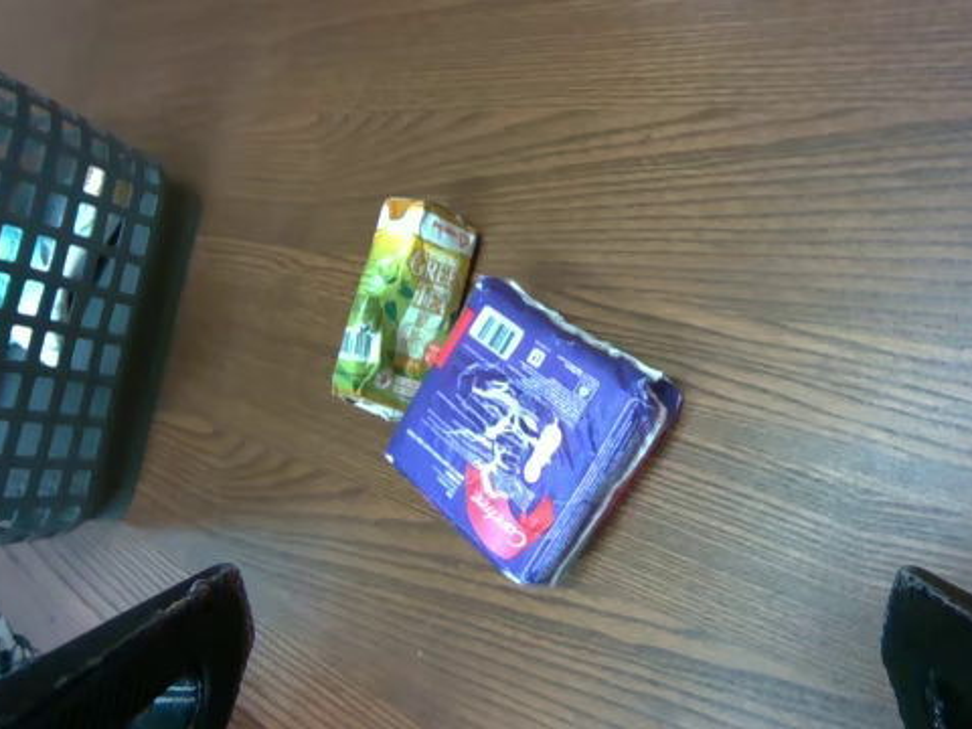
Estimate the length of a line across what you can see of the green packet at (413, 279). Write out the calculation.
Real size ≈ 13.8 cm
Opposite edges: (373, 412), (437, 205)
Size in the image = √((437 − 373)² + (412 − 205)²) = 217 px
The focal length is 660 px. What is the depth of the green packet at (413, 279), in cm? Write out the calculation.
Distance = focal length × real size ÷ size in the image = 660 × 13.8 ÷ 217 = 42.0 cm
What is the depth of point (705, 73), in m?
0.395
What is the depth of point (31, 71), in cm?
93.2
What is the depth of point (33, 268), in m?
0.509
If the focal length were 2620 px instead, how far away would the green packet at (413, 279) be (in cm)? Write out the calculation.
Distance = focal length × real size ÷ size in the image = 2620 × 13.8 ÷ 217 = 166.6 cm
